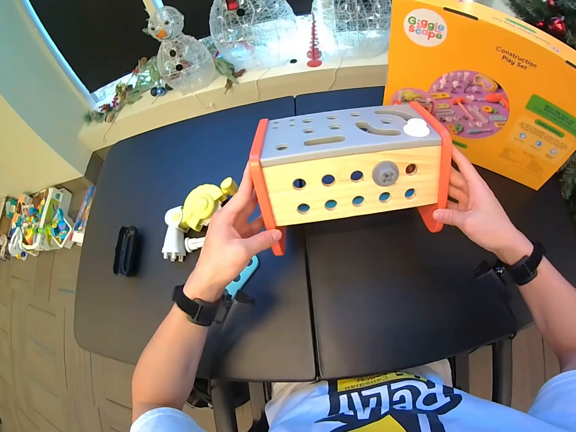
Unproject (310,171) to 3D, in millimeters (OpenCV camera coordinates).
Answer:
(27, -53, 320)

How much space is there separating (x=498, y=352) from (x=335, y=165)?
463 millimetres

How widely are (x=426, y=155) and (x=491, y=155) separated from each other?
0.26 metres

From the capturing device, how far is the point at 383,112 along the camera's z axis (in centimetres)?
35.3

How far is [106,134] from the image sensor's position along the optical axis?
4.660ft

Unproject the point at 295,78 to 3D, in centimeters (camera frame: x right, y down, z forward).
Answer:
(2.6, -70.1, 125.3)

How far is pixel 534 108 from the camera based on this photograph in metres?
0.27

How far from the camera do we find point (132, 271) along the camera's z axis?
1.639 feet

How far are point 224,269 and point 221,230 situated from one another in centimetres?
4.7

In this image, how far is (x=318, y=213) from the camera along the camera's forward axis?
1.150ft

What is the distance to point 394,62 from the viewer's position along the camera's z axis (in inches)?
14.21

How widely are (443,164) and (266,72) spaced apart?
1.23 metres

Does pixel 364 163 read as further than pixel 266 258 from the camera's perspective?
No

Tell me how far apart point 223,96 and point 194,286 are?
125.1cm

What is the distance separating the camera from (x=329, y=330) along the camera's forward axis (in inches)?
15.66

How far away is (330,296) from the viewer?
1.381ft

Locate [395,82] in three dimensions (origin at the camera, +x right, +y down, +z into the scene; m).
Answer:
(0.182, -0.229, 0.398)

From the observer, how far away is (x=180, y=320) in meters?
0.31

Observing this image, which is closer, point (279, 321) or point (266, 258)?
point (279, 321)

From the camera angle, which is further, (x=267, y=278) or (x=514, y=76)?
(x=267, y=278)

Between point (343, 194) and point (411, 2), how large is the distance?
0.940 feet
